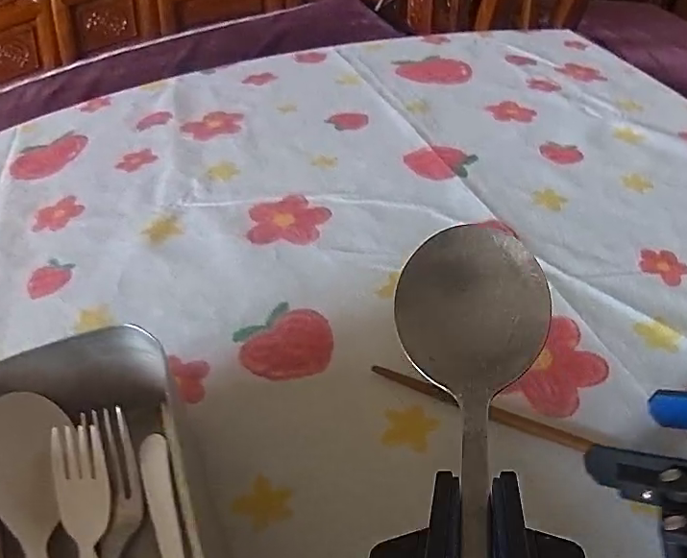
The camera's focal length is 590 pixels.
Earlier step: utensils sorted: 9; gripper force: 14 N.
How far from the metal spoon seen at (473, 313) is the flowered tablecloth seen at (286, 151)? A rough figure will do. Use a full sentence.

The straight-line distance between the flowered tablecloth seen at (286, 151) and the metal spoon seen at (473, 313) is 334 millimeters.

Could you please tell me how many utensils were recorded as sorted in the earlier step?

The earlier step recorded 9 utensils as sorted.

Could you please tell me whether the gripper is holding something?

Yes, the gripper is holding something.

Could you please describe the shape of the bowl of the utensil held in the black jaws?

It is round.

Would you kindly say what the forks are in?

In the metal tray

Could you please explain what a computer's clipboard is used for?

A clipboard temporarily holds copied or cut data so that it can be pasted elsewhere.

